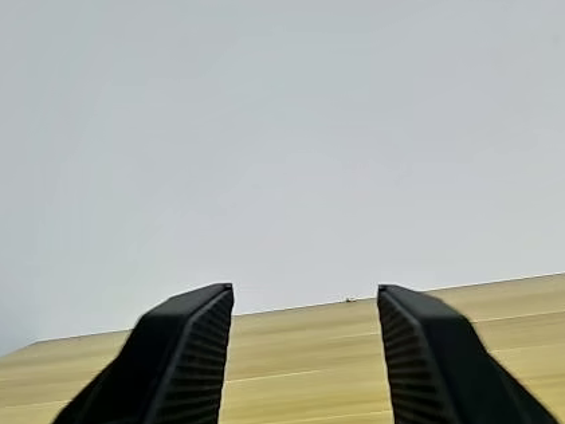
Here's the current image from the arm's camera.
Measure the straight-line distance from pixel (74, 328) to pixel (270, 412). Measure in centimetres.

62.5 centimetres

From the camera, how far is pixel (290, 187)? Measure in centimetres.

77.7 centimetres

distance from camera to pixel (16, 417)? Measure in centimetres.

44.8 centimetres

farther from camera: pixel (360, 209) than pixel (270, 412)?

yes

